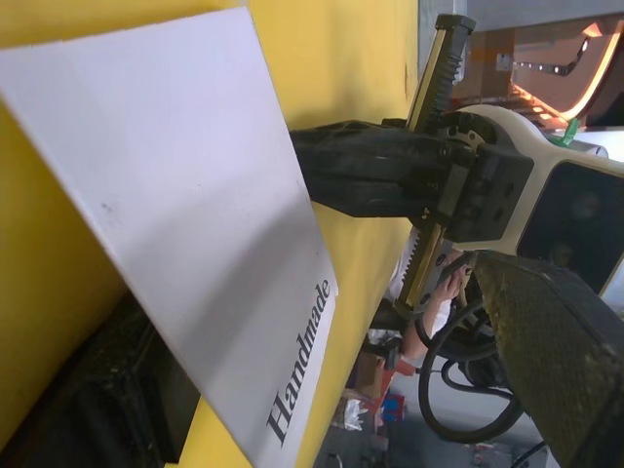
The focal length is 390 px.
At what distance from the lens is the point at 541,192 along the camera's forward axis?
137mm

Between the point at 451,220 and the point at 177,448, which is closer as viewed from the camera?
the point at 177,448

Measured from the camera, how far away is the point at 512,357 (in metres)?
0.080

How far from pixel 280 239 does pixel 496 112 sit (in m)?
0.117

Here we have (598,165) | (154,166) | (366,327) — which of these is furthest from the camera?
(366,327)

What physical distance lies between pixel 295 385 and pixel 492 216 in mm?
94

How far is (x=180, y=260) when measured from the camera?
6.1 centimetres

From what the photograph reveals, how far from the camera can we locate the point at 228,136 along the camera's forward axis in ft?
0.233

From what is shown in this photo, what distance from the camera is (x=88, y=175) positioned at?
0.161ft

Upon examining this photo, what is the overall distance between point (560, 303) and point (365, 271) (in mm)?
172

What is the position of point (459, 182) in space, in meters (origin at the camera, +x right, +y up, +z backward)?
(0.052, 0.019, -0.138)

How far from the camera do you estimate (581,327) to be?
0.206 ft

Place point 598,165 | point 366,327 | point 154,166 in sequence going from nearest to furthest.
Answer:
point 154,166, point 598,165, point 366,327

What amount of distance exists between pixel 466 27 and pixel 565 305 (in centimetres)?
11.9

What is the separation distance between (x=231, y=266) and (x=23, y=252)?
0.103 feet

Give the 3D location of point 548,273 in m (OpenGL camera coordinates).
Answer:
(0.046, -0.008, -0.076)

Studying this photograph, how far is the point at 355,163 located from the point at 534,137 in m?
0.075

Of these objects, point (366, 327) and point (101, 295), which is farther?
point (366, 327)

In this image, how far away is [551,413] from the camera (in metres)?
0.069

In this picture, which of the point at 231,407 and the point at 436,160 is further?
the point at 436,160

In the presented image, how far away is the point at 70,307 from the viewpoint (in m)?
0.061

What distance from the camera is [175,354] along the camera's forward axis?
0.202 feet

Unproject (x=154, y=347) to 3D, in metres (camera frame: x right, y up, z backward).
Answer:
(-0.026, -0.018, -0.063)
